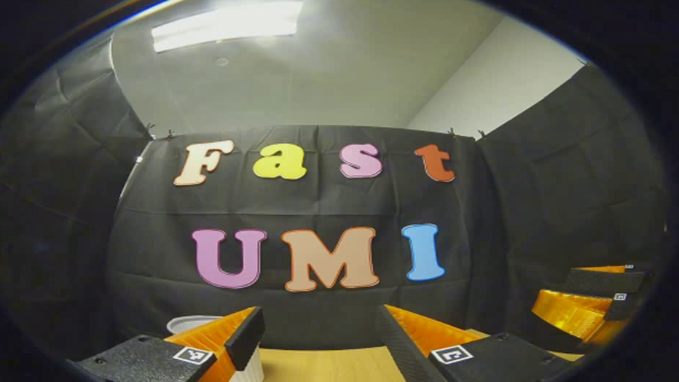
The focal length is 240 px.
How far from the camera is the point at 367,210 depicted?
83.9 cm

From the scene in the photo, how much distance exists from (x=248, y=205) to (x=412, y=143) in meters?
0.75

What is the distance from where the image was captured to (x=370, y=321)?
0.68m

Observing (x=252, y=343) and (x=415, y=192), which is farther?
(x=415, y=192)

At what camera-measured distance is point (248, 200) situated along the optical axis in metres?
0.82

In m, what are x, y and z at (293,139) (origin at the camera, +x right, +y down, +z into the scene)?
(-0.188, -0.249, 0.940)

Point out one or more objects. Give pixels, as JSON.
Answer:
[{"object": "wooden desktop", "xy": [323, 377]}, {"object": "white garbage bin", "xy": [246, 376]}]

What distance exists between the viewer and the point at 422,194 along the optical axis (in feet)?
2.90

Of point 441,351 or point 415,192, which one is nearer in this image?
point 441,351

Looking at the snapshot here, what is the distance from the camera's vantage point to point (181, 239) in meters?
0.71

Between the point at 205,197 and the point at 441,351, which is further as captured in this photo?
the point at 205,197

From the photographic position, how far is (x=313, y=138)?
0.94m

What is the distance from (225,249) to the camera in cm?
72.7

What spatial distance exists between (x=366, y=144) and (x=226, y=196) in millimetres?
615

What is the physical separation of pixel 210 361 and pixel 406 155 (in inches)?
38.81

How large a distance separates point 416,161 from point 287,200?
563mm

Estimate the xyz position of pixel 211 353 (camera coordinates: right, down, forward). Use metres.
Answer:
(-0.048, 0.069, 0.056)

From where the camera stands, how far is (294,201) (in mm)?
839
